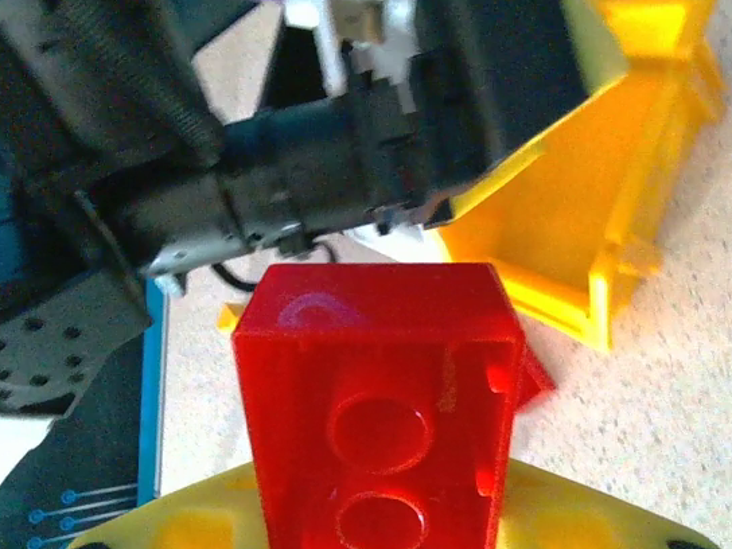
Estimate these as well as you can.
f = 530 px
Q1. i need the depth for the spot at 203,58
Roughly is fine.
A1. Approximately 77 centimetres.

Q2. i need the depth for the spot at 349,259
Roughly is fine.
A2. Approximately 50 centimetres.

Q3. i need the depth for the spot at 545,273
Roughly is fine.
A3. Approximately 36 centimetres.

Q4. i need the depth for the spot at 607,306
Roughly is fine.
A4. Approximately 27 centimetres.

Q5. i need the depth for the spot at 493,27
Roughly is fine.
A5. Approximately 16 centimetres.

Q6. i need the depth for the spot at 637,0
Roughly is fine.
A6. Approximately 26 centimetres.

